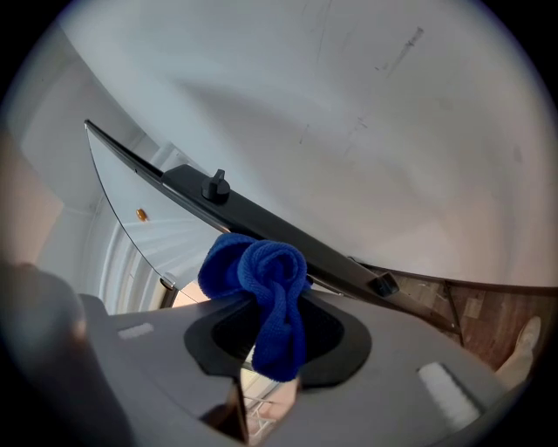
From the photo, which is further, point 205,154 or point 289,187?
point 205,154

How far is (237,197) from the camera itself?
119mm

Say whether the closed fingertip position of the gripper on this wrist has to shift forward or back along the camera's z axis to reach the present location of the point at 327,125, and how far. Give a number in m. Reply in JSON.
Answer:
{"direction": "forward", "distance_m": 0.114}

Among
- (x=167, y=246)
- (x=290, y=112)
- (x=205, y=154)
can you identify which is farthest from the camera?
(x=167, y=246)

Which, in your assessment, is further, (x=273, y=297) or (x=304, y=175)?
(x=304, y=175)

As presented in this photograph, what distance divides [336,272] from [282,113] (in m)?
0.323

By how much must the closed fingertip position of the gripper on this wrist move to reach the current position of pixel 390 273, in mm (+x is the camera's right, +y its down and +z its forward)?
(131, 3, 10)

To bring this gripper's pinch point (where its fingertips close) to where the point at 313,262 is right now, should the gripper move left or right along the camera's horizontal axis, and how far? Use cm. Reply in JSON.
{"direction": "right", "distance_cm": 3.9}

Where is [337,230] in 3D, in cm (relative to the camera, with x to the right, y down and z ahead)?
(31.7, 3.9, 67.7)

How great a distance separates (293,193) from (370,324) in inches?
22.06

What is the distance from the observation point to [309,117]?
8.81 inches

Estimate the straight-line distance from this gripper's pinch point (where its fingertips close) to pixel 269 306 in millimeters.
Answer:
21

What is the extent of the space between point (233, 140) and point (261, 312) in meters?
0.535

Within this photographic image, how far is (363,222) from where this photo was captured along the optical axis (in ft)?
1.527

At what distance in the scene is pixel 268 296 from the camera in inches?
3.45

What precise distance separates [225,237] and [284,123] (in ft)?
0.997

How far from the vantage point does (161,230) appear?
112.1 centimetres

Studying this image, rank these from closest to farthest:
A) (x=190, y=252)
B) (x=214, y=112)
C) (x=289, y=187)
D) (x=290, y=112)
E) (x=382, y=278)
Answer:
(x=382, y=278), (x=290, y=112), (x=214, y=112), (x=289, y=187), (x=190, y=252)

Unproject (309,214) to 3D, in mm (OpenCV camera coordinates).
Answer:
(161, -50, 694)

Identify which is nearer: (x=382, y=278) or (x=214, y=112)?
(x=382, y=278)

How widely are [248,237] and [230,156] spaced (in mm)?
594

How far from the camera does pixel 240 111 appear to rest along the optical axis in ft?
0.941

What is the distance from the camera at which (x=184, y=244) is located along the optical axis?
4.985 ft

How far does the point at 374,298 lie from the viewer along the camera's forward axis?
0.125 metres

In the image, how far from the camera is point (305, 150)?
0.318 meters

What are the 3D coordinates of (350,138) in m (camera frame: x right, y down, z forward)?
(0.142, -0.171, 0.219)

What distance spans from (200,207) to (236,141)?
1.460ft
